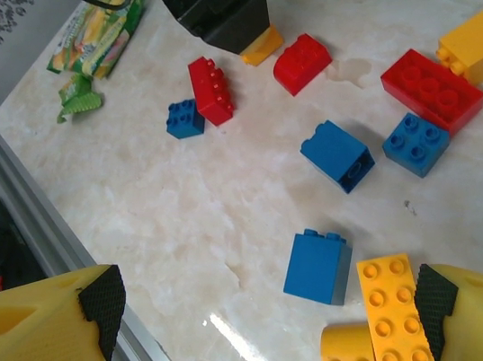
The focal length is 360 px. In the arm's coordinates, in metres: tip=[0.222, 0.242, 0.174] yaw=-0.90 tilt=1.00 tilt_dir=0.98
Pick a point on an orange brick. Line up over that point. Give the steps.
Orange brick: pixel (391, 312)
Spot straight below the gripper: (376, 309)
Gap right in the picture ≈ 0.009 m
Gap up in the picture ≈ -0.002 m
Picture right, in the arm's axes = (cos(yaw), sin(yaw)) = (cos(-0.90), sin(-0.90)) = (0.622, -0.783)
Picture up, in the arm's axes = (-sin(yaw), cos(yaw)) = (0.783, 0.622)
Move = gap right × picture right + gap up × picture up = 0.009 × (0.622, -0.783) + (-0.002) × (0.783, 0.622) = (0.004, -0.008) m
New position = tip + move = (0.222, 0.242) + (0.004, -0.008) = (0.226, 0.234) m
Distance to move = √(0.004² + (-0.008)²) = 0.009 m
Lined up to begin with (within 0.02 m)? 0.009 < 0.02, so yes
